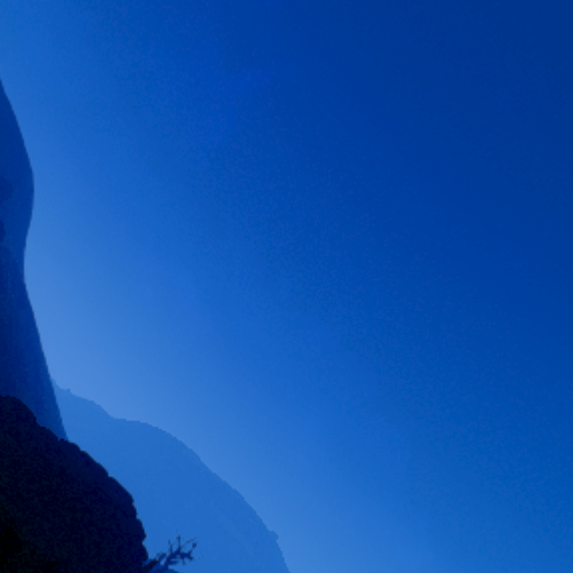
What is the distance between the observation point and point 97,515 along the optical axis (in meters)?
33.2

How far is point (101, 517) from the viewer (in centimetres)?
3351

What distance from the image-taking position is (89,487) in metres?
34.6

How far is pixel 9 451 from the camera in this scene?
3269cm
